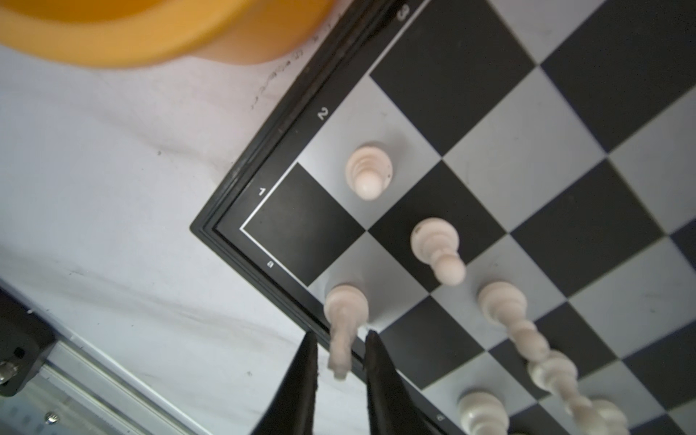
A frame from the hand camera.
Say whether point (219,143) is located less than 24 cm from the camera that shot this. Write 1 for yes and 0 for no. Answer: 1
Tell me the distance between the camera and point (120,295). Use cm. Answer: 14.2 cm
i need the depth for point (452,88)
Use cm. Answer: 7.6 cm
What's the distance between point (364,185) and point (392,201), in cm? Answer: 2.7 cm
What depth does the camera see point (392,201) at, in cm? Answer: 8.8 cm
Could you tell me how far apart point (239,311) and point (120,295) really are, in cm? Answer: 7.3 cm
